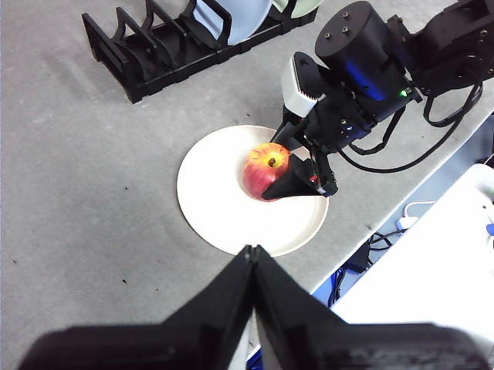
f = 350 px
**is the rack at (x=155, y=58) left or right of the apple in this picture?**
left

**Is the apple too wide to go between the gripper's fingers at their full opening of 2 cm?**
yes

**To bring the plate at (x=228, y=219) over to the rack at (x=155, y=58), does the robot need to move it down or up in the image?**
up

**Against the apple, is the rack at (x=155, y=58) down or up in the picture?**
up

